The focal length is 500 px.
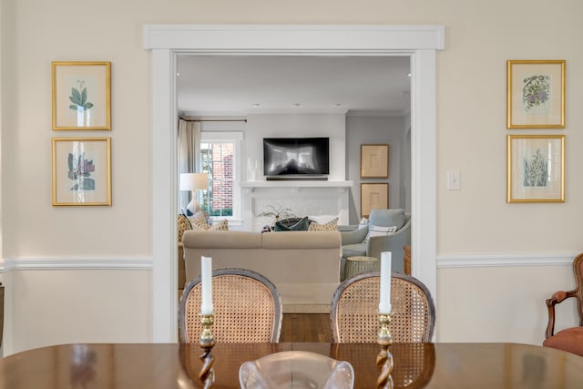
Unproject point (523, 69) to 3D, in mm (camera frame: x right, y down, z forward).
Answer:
(1359, -731, 2924)

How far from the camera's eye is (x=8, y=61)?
285 cm

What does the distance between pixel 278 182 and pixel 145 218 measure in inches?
235

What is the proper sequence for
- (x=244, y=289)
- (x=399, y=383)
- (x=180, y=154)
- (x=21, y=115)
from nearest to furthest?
(x=399, y=383), (x=244, y=289), (x=21, y=115), (x=180, y=154)

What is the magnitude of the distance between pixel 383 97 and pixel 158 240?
562 cm

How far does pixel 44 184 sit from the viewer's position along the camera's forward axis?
2.91 m

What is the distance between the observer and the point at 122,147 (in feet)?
9.53

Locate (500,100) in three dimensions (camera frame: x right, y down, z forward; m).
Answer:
(1.23, -0.55, 2.94)

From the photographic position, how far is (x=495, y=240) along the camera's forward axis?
2957 millimetres

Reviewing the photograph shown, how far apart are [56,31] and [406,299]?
2.45 metres

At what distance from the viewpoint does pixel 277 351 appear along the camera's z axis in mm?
1623

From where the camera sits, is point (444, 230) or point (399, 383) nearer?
point (399, 383)

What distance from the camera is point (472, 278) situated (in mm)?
2953

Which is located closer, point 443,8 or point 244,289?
point 244,289

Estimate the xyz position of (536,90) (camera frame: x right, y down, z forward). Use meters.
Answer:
(1.44, -0.61, 2.93)

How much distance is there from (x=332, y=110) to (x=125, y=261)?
6.41 meters

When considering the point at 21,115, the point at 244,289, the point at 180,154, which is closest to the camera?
the point at 244,289

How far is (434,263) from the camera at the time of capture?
9.59ft

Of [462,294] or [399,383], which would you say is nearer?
[399,383]

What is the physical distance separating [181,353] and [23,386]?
0.46 m

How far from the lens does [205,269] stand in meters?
1.17

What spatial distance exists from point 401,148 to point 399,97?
5.38 feet

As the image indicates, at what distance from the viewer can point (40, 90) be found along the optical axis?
114 inches
